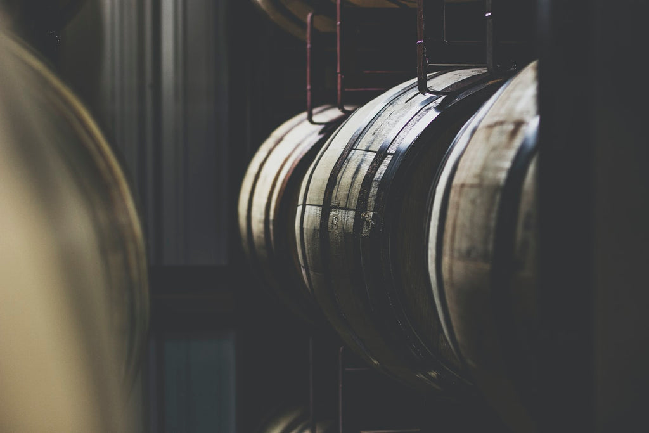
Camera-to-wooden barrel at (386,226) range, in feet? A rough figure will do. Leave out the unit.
6
